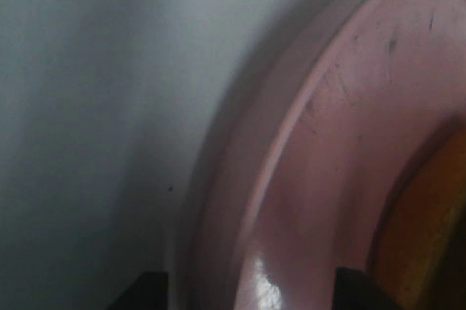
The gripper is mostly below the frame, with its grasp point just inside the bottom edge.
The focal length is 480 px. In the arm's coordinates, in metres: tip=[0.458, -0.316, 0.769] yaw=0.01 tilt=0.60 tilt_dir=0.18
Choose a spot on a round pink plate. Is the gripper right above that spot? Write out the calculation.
Round pink plate: pixel (269, 209)
Spot straight below the gripper: (232, 291)
Gap right in the image ~ 0.012 m
Gap up in the image ~ 0.021 m
Image right, in the arm's axes = (cos(yaw), sin(yaw)) = (cos(0.01), sin(0.01)) = (1.000, 0.010)
Image up, in the arm's axes = (-sin(yaw), cos(yaw)) = (-0.010, 1.000)
Move = gap right * image right + gap up * image up = 0.012 * (1.000, 0.010) + 0.021 * (-0.010, 1.000) = (0.012, 0.021) m
New position = tip + move = (0.458, -0.316) + (0.012, 0.021) = (0.470, -0.295) m
Length of the move = sqrt(0.012**2 + 0.021**2) = 0.024 m
Lined up (within 0.02 m)? 0.024 >= 0.02, so no
